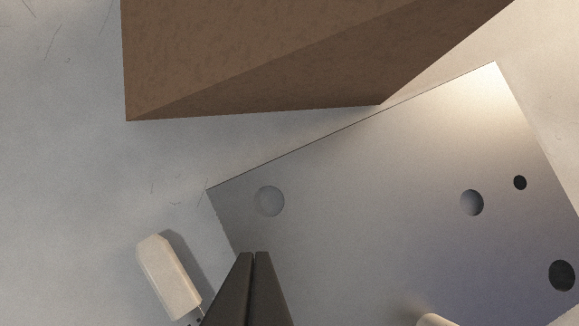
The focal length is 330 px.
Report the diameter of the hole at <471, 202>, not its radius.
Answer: 0.015 meters
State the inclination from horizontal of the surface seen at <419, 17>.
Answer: 90 deg
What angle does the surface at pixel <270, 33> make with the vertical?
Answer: 48 deg
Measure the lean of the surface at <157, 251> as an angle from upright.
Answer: 89 deg
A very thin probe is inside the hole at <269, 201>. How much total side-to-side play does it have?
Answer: 0.016 meters
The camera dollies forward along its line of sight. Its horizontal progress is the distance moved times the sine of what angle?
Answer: 12 deg
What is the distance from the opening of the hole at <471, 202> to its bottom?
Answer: 0.003 meters
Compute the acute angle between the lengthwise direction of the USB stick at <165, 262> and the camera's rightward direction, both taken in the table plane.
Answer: 58 deg
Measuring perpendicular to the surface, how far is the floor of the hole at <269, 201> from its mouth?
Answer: 0.004 meters
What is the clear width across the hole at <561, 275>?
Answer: 0.018 meters
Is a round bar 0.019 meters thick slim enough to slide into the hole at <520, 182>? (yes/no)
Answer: no
